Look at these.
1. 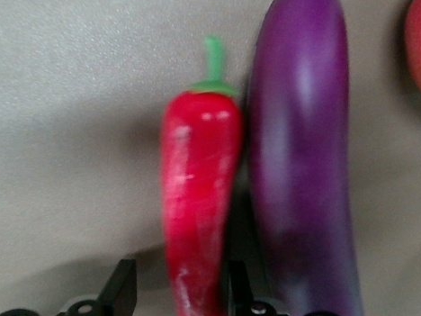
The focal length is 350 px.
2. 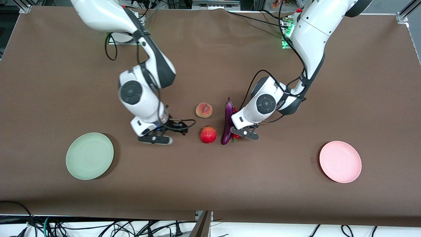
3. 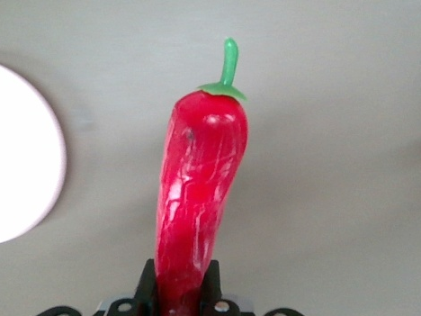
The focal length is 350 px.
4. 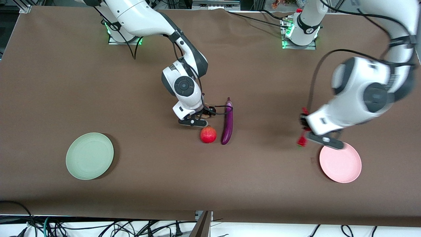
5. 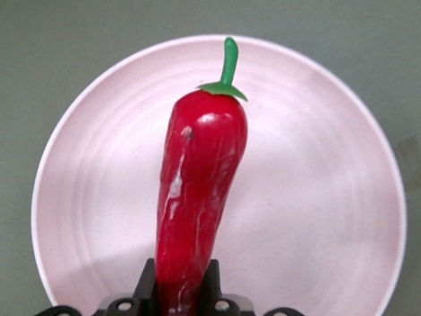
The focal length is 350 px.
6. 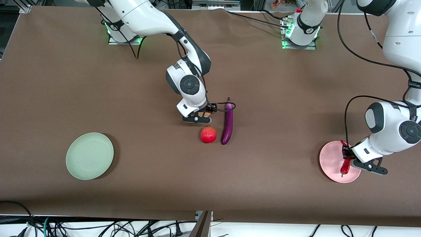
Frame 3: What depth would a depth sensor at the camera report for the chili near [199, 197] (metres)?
0.126 meters
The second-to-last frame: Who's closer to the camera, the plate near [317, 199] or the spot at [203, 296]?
the spot at [203, 296]
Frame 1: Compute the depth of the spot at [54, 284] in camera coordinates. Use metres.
0.155 meters
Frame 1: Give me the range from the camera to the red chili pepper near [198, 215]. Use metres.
0.130 meters
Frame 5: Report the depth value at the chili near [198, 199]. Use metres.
0.126 meters
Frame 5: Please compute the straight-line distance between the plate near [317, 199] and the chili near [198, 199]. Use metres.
0.100 meters
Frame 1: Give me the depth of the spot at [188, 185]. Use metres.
0.128 meters
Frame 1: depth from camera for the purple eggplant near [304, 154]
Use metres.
0.126 meters
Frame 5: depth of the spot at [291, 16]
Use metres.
0.201 meters
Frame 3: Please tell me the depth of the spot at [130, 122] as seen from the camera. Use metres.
0.380 meters
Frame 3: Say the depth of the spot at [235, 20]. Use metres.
0.367 meters
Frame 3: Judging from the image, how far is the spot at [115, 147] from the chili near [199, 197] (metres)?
0.278 meters
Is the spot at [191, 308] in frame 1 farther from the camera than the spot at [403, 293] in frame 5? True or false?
false
